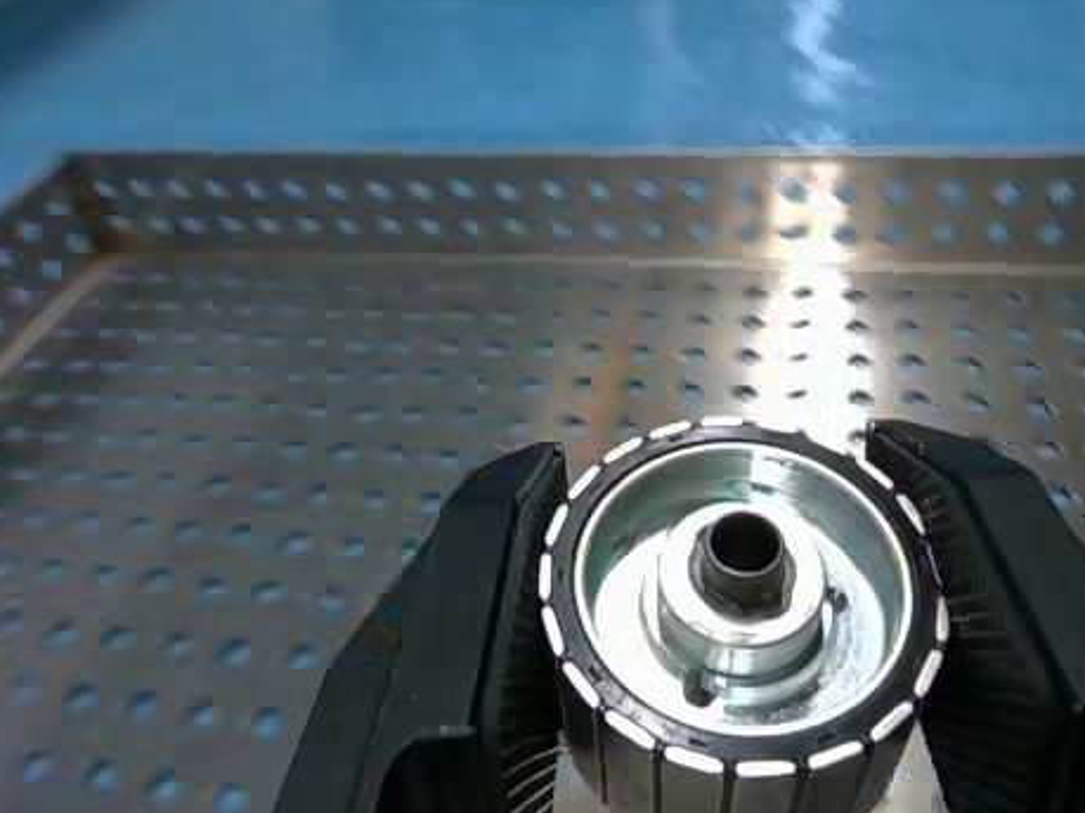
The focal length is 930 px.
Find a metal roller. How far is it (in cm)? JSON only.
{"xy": [748, 622], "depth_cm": 7.7}
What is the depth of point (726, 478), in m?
0.092
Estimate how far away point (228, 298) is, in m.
0.302
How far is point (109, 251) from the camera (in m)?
0.326
